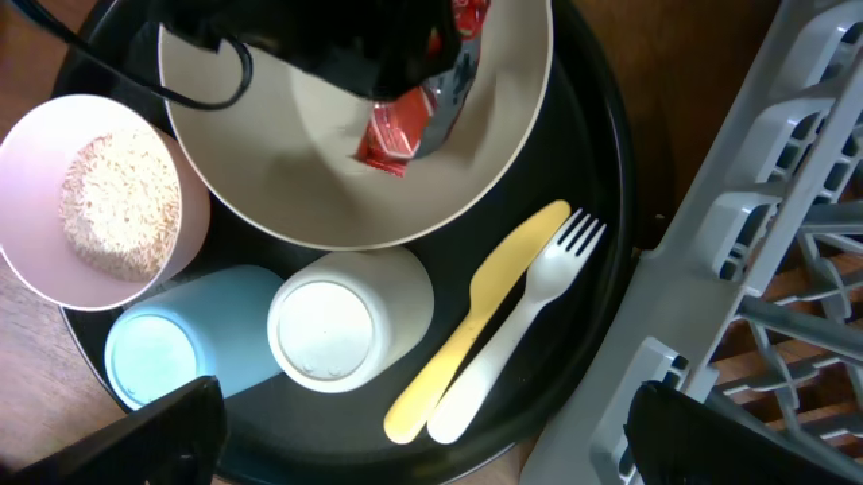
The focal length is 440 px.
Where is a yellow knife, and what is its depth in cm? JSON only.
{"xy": [471, 324], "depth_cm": 26.2}
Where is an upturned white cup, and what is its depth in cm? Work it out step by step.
Position in the image: (324, 330)
Opposite edges: (316, 262), (385, 368)
Size in pixels = sqrt((385 - 316)**2 + (368 - 262)**2) = 126 px
Real size ~ 5.7 cm
Distance = focal length * real size / size in pixels = 440 * 5.7 / 126 = 19.9 cm
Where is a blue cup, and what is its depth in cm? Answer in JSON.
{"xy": [154, 357], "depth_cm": 20.2}
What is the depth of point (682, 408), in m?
0.08
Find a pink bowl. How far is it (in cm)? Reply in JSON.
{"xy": [100, 202], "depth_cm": 27.5}
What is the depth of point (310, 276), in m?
0.19
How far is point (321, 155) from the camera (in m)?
0.27
